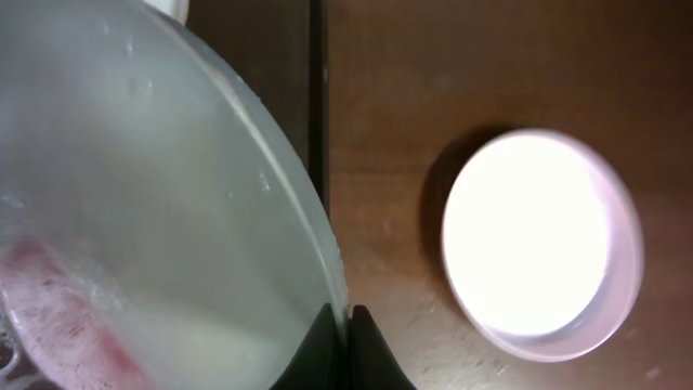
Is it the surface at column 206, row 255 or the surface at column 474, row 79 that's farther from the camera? The surface at column 474, row 79.
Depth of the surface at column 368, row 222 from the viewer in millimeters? ~281 millimeters.
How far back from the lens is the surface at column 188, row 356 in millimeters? ~127 millimeters.
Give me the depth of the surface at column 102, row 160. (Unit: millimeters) ~113 millimeters.
